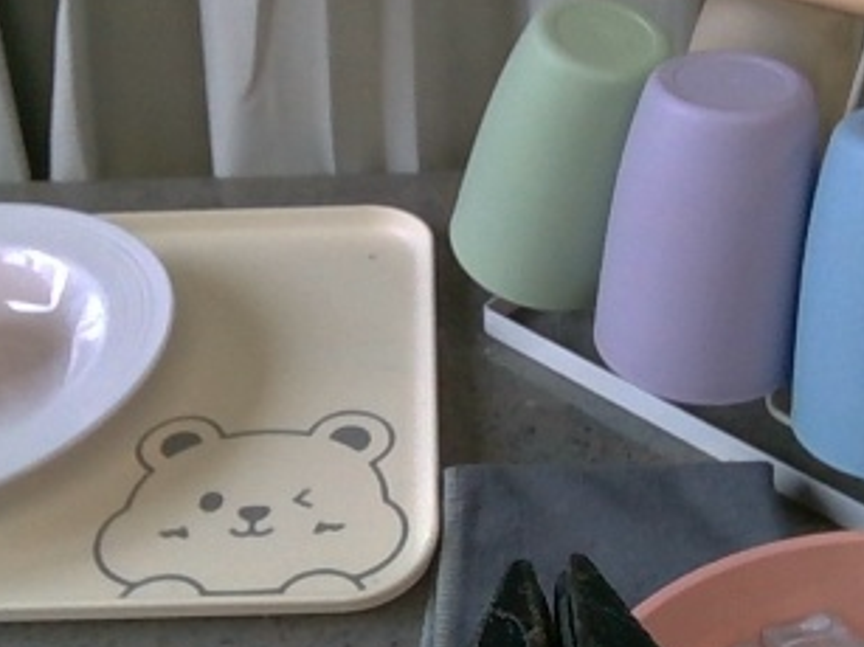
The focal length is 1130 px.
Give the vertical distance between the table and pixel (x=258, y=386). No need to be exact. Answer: 0 in
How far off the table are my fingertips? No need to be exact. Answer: 9 in
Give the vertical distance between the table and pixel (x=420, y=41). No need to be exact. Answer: 3 in
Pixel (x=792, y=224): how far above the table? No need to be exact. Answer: 5 in
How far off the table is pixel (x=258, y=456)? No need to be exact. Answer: 0 in
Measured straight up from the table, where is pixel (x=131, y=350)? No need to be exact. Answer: 1 in
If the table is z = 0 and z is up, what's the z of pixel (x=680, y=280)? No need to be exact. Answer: 4 in
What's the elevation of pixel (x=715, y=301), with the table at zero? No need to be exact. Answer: 4 in
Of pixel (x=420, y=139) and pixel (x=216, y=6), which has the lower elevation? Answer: pixel (x=420, y=139)
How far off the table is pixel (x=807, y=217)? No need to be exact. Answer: 5 in
